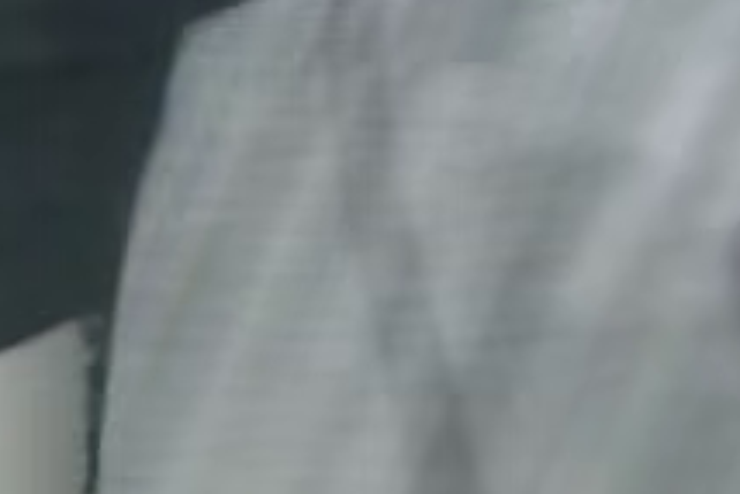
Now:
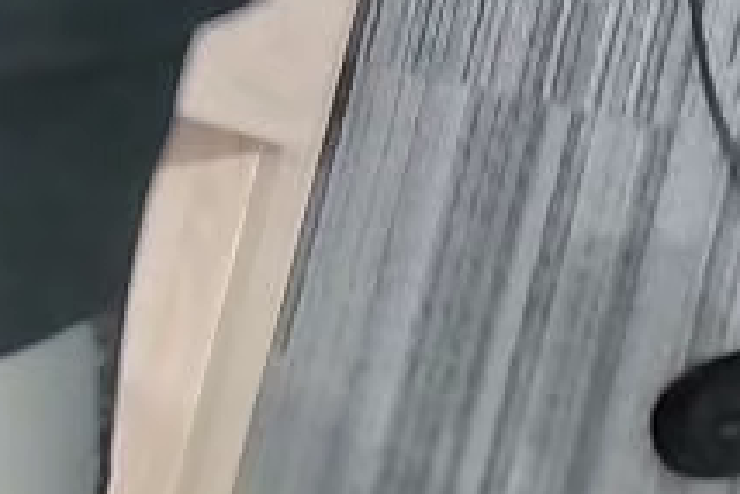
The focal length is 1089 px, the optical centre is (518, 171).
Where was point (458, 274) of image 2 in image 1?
hidden
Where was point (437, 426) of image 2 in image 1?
hidden
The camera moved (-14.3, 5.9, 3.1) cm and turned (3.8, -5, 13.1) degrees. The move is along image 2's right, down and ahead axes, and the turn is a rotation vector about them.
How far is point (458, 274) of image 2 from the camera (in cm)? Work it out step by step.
In image 1: hidden, so can't triangulate
Estimated depth ~ 63.8 cm
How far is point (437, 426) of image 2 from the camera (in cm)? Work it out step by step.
In image 1: hidden, so can't triangulate
Estimated depth ~ 63.5 cm
